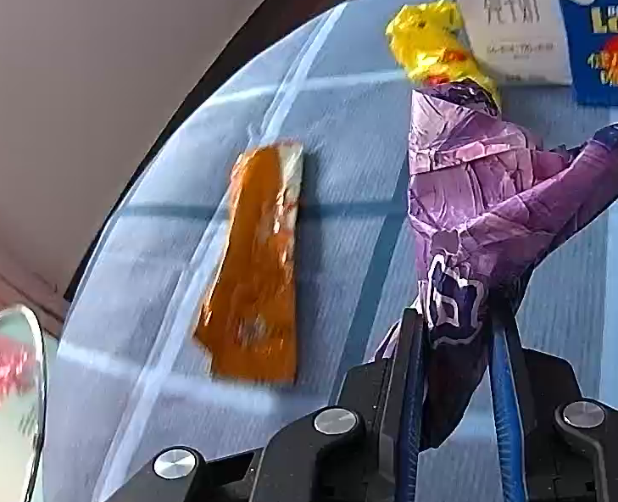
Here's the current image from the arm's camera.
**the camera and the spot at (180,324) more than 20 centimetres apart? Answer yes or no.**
Yes

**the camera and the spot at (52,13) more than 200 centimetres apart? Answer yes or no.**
No

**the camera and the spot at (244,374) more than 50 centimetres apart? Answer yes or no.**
No

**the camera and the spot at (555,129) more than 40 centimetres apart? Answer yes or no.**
No

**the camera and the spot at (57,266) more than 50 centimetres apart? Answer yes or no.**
Yes

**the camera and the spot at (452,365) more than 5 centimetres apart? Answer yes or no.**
Yes

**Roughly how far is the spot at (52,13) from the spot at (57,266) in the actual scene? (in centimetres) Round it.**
66 centimetres

